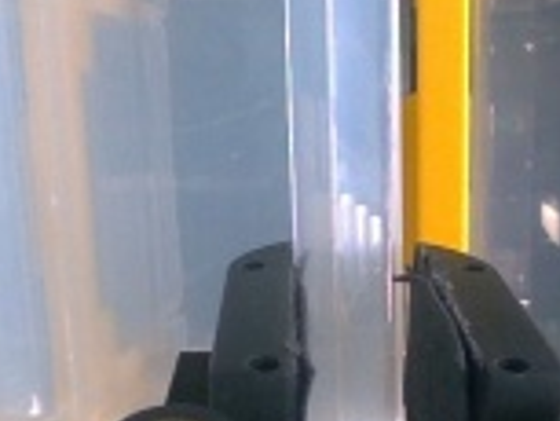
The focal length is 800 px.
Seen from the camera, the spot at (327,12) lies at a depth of 11 cm.
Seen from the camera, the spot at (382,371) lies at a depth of 11 cm.
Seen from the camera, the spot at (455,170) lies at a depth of 19 cm.
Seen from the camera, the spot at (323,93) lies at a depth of 11 cm.
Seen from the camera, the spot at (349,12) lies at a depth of 11 cm.
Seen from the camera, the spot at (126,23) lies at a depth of 20 cm.
